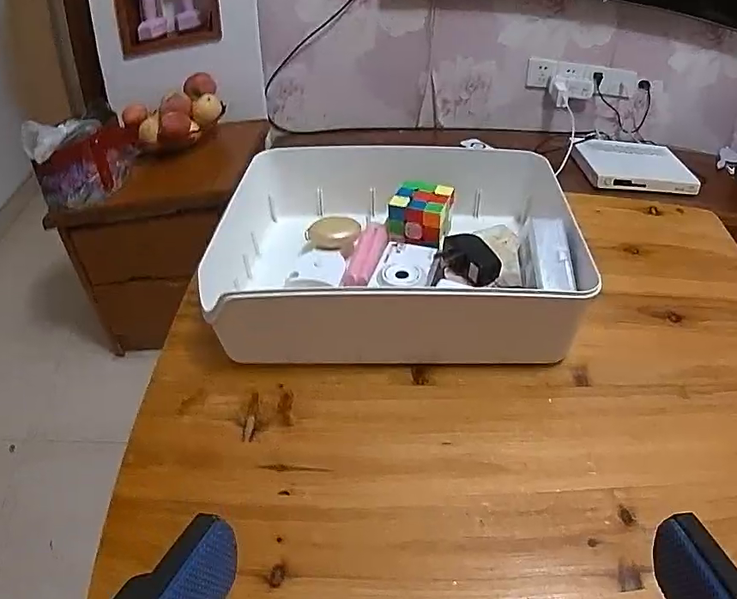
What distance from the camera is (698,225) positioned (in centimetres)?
58.9

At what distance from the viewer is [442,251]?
492 millimetres

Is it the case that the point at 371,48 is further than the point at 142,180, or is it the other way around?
the point at 371,48

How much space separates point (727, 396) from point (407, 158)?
0.394 meters

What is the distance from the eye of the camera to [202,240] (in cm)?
111.6

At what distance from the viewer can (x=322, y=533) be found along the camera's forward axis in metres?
0.320

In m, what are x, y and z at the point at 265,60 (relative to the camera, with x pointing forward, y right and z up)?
(1.334, -0.296, 0.659)

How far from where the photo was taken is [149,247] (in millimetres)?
1122

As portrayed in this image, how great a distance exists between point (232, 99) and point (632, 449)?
1.275 meters

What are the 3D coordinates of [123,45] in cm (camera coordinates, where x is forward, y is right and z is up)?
(116.7, -65.6, 67.9)

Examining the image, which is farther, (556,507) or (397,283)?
(397,283)

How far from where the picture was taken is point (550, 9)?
1208 mm

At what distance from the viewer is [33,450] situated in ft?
3.733

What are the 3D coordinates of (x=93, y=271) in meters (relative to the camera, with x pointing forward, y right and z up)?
(1.158, -0.666, 0.085)

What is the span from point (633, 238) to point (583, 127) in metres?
1.024

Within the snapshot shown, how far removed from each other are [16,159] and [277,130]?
1.578 metres

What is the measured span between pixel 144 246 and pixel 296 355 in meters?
0.849

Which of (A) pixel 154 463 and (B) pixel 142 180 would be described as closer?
(A) pixel 154 463

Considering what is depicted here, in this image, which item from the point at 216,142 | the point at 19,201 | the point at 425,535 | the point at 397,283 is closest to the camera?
the point at 425,535

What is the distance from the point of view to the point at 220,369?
43.3cm

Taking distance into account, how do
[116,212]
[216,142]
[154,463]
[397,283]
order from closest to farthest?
[154,463] → [397,283] → [116,212] → [216,142]

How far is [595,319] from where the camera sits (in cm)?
45.9

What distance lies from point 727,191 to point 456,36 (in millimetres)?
883
